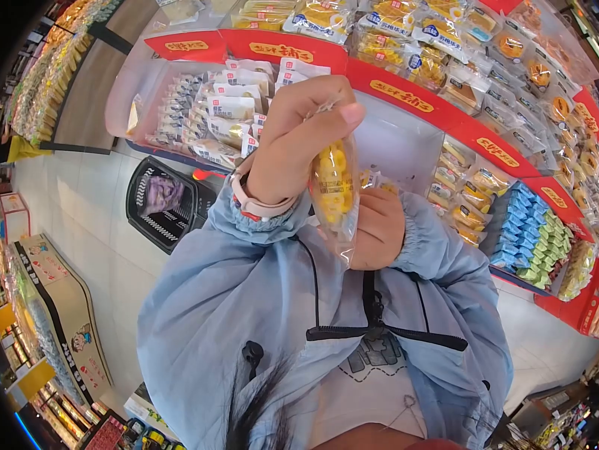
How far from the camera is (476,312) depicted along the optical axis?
0.667ft

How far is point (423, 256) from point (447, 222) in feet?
1.44

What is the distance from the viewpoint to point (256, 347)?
14.1 centimetres

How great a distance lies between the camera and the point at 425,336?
5.42 inches

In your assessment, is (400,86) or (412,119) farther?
(412,119)

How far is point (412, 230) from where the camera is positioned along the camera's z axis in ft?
0.75

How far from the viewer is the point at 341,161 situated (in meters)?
0.15

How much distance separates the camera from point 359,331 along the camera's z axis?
0.16 metres

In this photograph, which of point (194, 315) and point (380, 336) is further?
point (380, 336)

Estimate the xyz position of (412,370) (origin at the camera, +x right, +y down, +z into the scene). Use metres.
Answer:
(0.095, 0.127, 0.154)

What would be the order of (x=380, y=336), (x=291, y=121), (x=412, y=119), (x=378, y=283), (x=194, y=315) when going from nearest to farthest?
(x=291, y=121)
(x=194, y=315)
(x=380, y=336)
(x=378, y=283)
(x=412, y=119)

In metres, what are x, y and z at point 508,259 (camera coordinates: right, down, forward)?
(0.615, 0.098, 0.470)

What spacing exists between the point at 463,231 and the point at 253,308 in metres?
0.64

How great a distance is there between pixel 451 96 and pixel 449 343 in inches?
17.00

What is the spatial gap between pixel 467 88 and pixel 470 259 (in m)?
0.32

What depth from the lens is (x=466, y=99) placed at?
30.9cm

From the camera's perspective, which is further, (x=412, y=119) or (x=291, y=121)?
(x=412, y=119)

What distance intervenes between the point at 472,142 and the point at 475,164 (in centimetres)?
6.7

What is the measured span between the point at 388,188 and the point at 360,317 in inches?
18.97

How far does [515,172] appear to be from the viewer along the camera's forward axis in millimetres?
427

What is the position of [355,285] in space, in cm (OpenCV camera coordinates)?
(5.6, 6.1, 22.6)

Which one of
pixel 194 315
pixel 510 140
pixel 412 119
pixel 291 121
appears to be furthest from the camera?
pixel 412 119

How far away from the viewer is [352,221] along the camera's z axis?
0.521 ft
